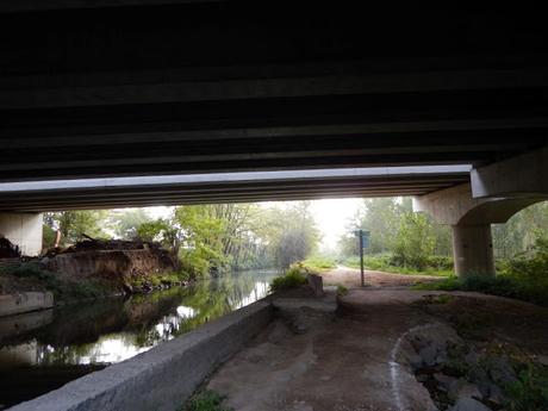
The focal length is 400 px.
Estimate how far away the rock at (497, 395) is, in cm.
551.2
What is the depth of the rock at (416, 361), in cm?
662.9
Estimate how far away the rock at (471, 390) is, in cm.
553.5
